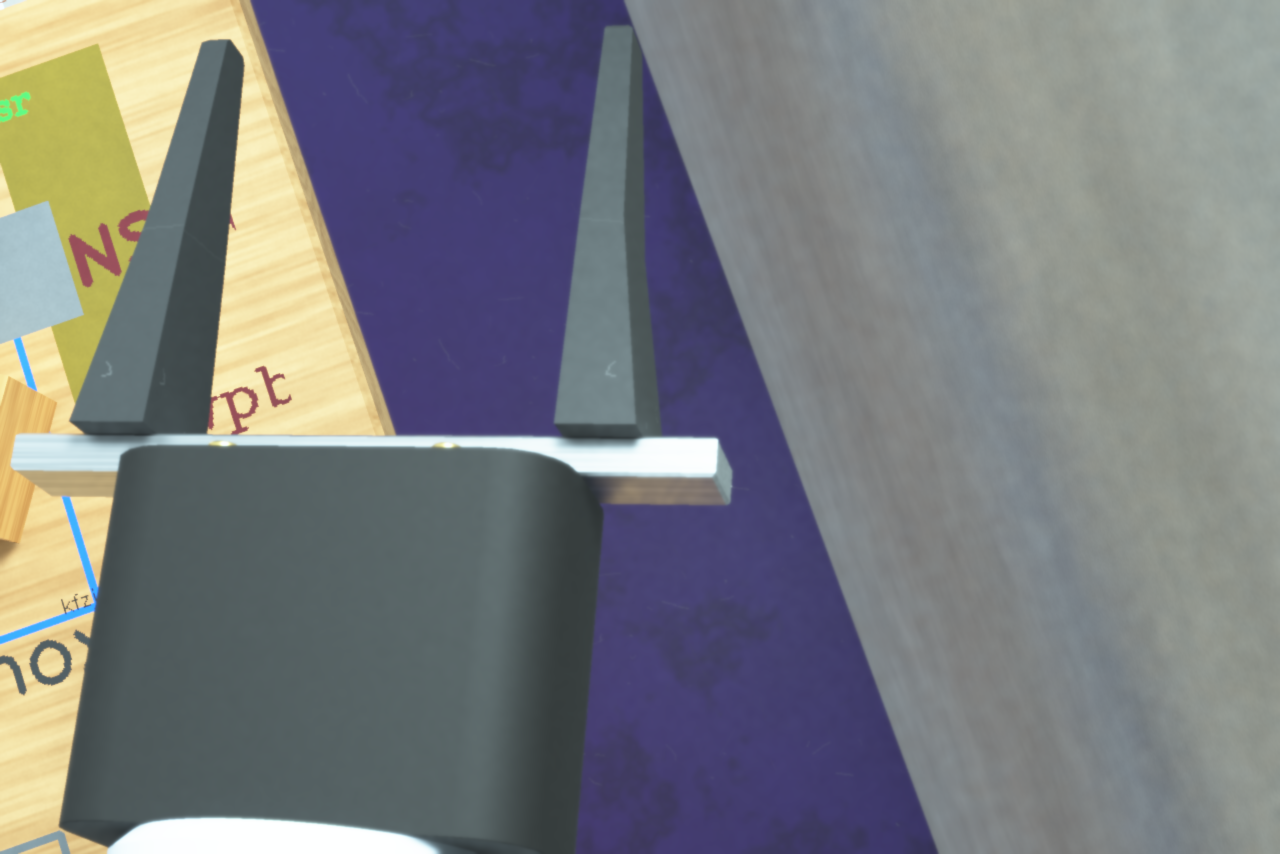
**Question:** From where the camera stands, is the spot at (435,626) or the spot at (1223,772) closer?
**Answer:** the spot at (435,626)

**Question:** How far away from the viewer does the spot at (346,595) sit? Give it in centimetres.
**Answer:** 29.7 cm

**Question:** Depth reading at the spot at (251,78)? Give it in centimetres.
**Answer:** 54.7 cm

